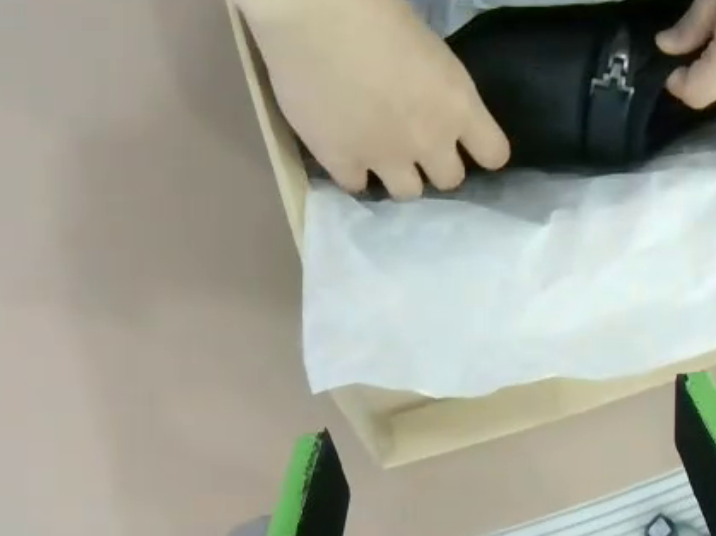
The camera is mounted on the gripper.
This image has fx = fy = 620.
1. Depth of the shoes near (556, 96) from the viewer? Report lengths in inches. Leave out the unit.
12.9
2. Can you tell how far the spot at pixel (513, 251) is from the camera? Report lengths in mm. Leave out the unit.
305
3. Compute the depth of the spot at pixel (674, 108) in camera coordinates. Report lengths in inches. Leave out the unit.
12.7
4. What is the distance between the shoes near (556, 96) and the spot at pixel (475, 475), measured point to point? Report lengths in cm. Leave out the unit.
35.6
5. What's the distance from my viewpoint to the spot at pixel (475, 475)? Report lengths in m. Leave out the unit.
0.538
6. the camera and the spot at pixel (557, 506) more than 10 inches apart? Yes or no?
Yes.
